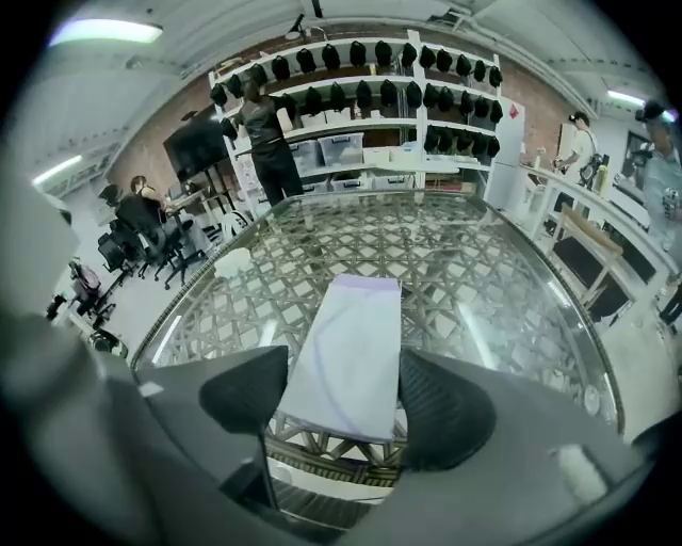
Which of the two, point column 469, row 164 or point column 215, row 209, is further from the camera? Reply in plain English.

I think point column 215, row 209.

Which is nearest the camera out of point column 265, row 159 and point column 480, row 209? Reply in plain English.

Point column 480, row 209 is nearer.

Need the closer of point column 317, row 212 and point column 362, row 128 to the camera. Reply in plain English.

The closer one is point column 317, row 212.

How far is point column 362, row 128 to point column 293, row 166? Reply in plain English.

That's roughly 1.105 meters.

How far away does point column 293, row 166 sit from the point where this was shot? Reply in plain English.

The camera is 1.120 meters from point column 293, row 166.

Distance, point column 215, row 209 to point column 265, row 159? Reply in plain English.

Estimated: 2.001 meters.

